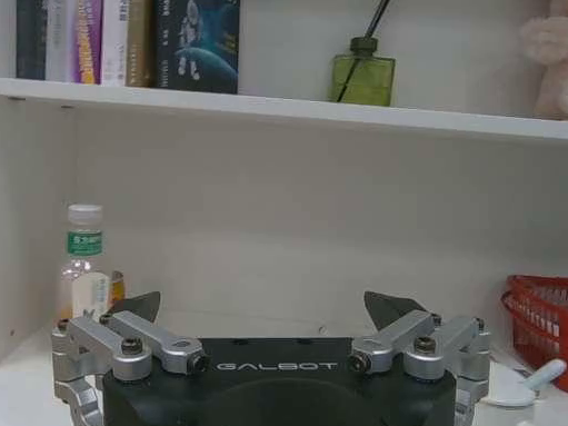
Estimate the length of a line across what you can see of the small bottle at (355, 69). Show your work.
Actual span ≈ 8.7 cm
Edge pixels: (334, 67), (393, 73)
Span in the image = √((393 - 334)² + (73 - 67)²) = 59 px
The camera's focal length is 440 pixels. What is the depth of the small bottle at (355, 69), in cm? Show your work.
Distance = focal length × actual span / span in the image = 440 × 8.7 / 59 = 64.9 cm
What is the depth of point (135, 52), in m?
0.499
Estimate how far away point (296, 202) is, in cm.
71.3
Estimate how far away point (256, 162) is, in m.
0.707
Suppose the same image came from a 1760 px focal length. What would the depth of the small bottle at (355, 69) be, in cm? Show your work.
Distance = focal length × actual span / span in the image = 1760 × 8.7 / 59 = 259.5 cm
